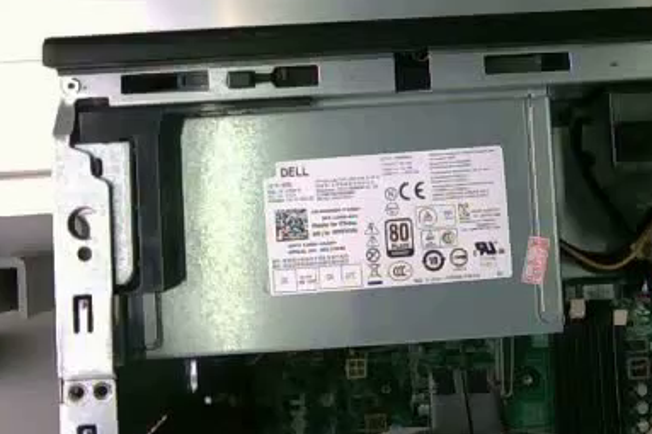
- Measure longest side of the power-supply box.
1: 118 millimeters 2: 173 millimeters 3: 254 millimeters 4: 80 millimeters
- 1: 118 millimeters
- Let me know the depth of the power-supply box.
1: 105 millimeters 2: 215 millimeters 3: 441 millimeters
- 2: 215 millimeters
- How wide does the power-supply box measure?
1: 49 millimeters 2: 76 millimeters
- 2: 76 millimeters
